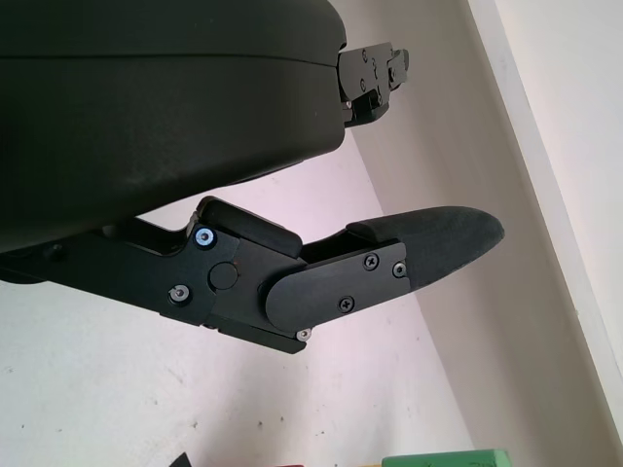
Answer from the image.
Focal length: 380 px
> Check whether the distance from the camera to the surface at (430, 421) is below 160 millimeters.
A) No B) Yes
A)
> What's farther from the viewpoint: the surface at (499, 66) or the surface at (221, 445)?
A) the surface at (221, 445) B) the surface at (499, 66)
B)
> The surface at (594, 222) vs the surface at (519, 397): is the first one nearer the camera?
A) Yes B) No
A)
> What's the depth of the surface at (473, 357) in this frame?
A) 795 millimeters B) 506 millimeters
B)
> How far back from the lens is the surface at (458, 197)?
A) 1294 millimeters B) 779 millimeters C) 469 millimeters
C)
